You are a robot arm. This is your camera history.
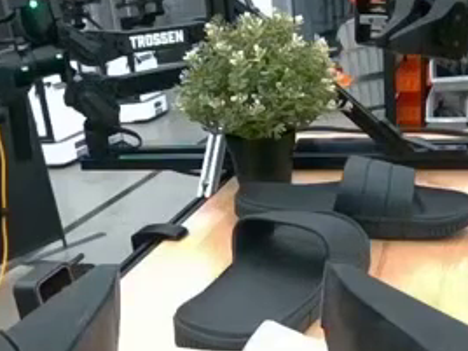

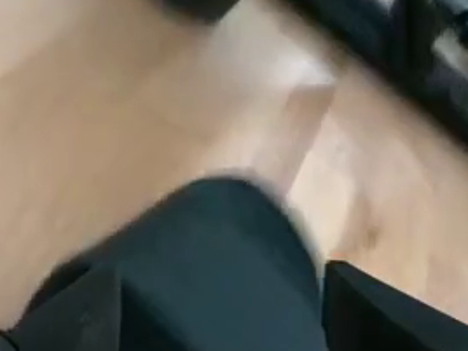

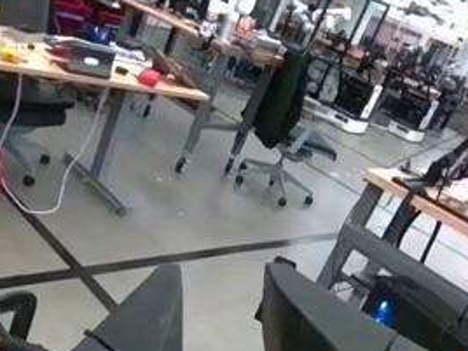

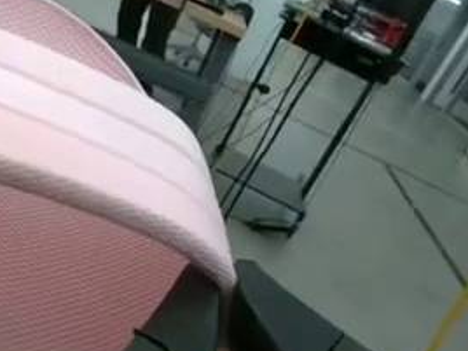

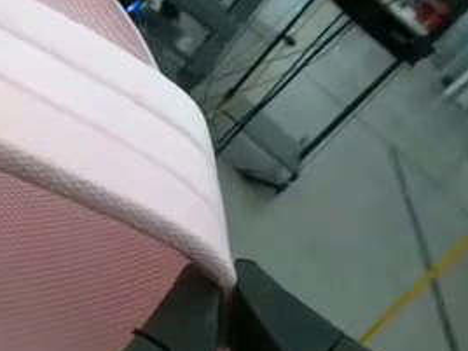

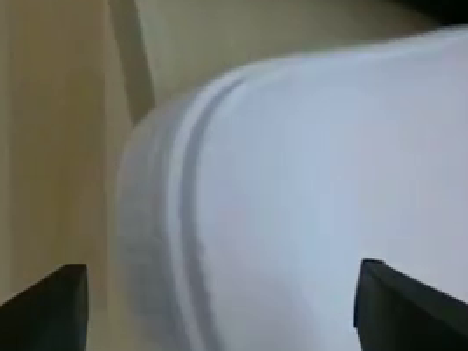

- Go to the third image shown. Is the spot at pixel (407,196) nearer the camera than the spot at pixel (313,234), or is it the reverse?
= spot at pixel (407,196)
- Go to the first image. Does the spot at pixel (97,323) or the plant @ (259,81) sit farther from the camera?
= plant @ (259,81)
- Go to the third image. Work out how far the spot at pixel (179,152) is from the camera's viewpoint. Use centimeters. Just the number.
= 450.1
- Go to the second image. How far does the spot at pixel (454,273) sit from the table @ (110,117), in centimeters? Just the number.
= 21.1
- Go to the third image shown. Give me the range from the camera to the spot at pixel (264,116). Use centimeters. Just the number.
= 423.8
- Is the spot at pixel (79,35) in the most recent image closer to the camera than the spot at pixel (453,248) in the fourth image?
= Yes.
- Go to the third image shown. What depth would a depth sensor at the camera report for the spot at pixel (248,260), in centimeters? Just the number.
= 328.9
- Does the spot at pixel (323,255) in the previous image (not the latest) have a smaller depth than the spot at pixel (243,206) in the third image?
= Yes.
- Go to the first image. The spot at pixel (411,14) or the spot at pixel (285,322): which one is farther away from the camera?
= spot at pixel (411,14)
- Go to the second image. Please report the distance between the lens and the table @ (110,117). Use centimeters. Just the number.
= 25.3
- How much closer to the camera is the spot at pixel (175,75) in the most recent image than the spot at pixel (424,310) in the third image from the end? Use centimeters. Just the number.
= 259.5
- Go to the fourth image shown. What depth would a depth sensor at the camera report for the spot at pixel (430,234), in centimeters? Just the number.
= 371.7
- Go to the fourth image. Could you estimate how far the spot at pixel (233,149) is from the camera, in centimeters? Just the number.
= 314.3
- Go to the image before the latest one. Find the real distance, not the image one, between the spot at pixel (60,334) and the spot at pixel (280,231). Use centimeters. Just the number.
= 238.9
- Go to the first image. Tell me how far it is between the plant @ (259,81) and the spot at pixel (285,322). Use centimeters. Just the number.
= 27.6
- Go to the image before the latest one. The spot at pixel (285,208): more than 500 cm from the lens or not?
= No.
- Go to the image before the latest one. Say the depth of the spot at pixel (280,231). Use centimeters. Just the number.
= 251.4
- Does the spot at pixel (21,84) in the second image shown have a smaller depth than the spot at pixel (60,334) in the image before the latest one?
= No.
